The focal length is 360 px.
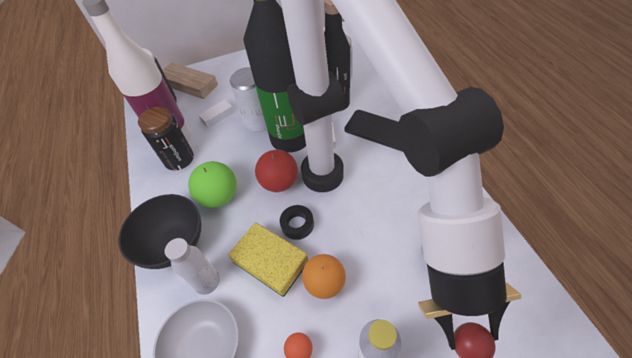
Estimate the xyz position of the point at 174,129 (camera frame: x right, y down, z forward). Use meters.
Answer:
(-0.256, -0.090, 0.647)

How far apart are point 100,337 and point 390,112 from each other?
144.0cm

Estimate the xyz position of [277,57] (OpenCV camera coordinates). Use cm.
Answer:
(-5.8, -18.4, 54.1)

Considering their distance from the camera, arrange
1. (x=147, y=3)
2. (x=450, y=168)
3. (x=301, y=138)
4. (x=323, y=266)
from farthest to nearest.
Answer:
(x=147, y=3)
(x=301, y=138)
(x=323, y=266)
(x=450, y=168)

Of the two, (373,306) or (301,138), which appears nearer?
(373,306)

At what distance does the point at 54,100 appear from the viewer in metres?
2.323

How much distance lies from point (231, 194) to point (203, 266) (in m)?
0.154

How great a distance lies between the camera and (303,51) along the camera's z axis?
1.453 feet

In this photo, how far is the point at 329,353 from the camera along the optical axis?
1.643ft

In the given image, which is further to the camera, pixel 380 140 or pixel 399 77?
pixel 380 140

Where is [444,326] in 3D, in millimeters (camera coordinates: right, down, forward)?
(126, 144, 349)

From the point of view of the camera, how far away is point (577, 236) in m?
1.523

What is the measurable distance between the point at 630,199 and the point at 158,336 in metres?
1.975

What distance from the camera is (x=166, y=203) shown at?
0.625 meters

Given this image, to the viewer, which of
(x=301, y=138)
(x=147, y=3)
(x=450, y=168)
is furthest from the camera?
(x=147, y=3)

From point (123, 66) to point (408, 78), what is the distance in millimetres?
497

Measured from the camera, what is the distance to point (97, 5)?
0.521 m

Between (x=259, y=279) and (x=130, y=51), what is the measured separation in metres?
0.424

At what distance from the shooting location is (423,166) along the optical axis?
31.4 centimetres

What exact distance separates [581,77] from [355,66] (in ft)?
6.314

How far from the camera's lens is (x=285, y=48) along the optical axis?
21.05 inches

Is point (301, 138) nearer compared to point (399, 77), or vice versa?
point (399, 77)

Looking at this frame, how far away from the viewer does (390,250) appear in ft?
1.912
